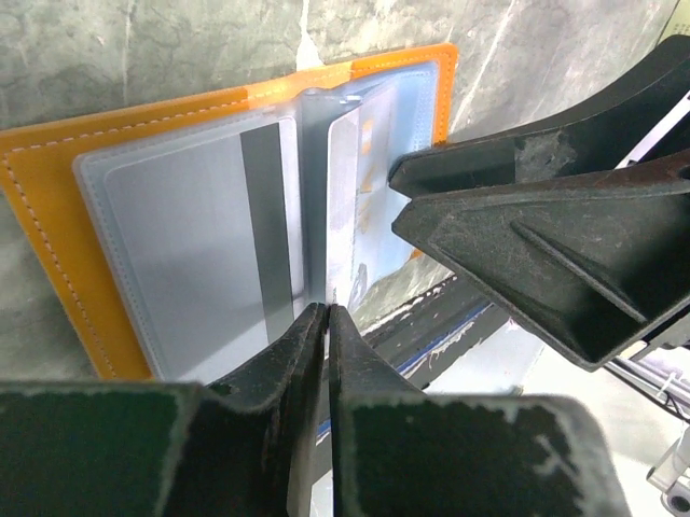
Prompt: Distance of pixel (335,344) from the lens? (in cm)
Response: Approximately 10.2 centimetres.

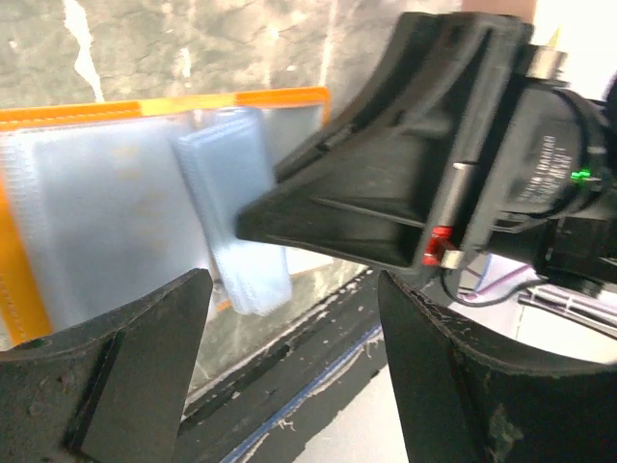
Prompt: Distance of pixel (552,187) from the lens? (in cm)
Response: Approximately 16.0 centimetres.

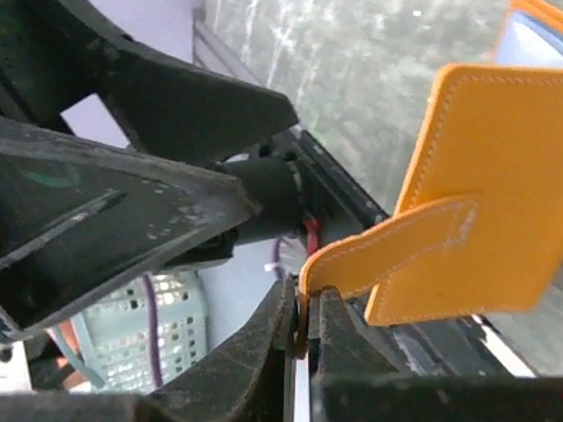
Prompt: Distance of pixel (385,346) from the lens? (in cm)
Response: Approximately 36.2 centimetres.

